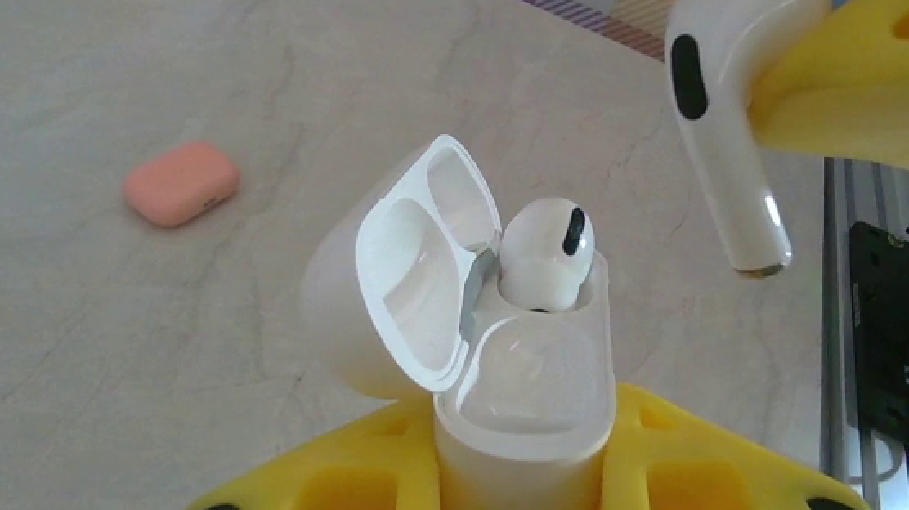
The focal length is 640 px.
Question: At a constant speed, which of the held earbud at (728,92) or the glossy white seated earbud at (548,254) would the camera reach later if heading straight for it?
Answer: the glossy white seated earbud

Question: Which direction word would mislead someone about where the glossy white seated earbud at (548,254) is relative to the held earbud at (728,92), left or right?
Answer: right

